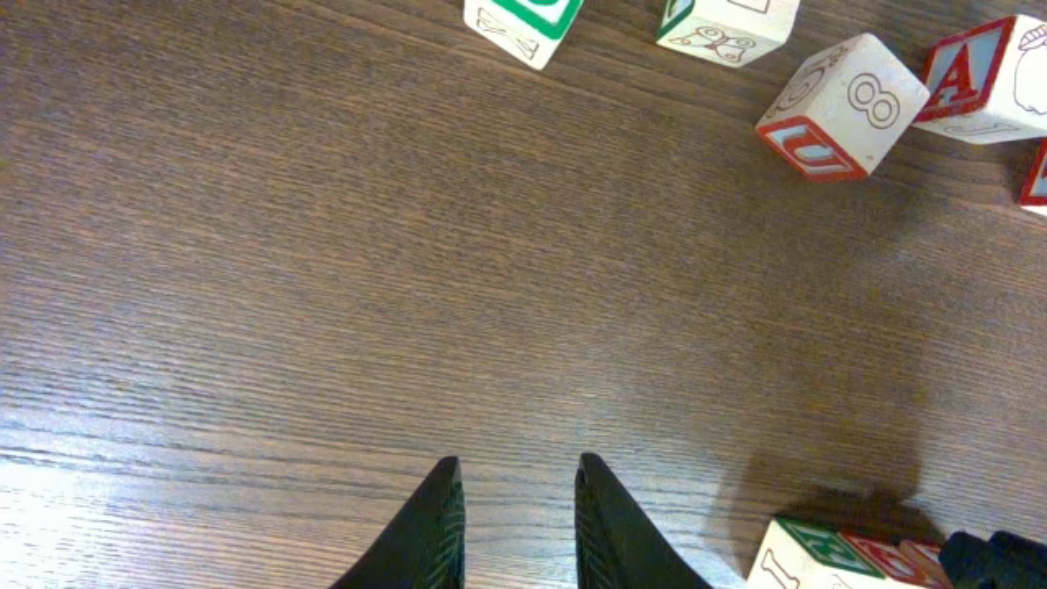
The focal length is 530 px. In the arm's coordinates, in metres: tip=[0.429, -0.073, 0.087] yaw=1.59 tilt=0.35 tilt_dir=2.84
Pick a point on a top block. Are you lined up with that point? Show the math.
Top block: pixel (725, 31)
Going straight down, the gripper lands at: (490, 358)
Error right in the picture ~ 0.068 m
Error up in the picture ~ 0.105 m
Picture right, in the arm's axes = (cos(yaw), sin(yaw)) = (cos(1.59), sin(1.59)) = (-0.019, 1.000)
Picture up, in the arm's axes = (-sin(yaw), cos(yaw)) = (-1.000, -0.019)
Move = error right * picture right + error up * picture up = 0.068 * (-0.019, 1.000) + 0.105 * (-1.000, -0.019) = (-0.106, 0.066) m
Target = tip + move = (0.429, -0.073) + (-0.106, 0.066) = (0.323, -0.007) m
Distance to move = sqrt((-0.106)**2 + 0.066**2) = 0.125 m
Lined up (within 0.02 m)? 0.125 >= 0.02, so no
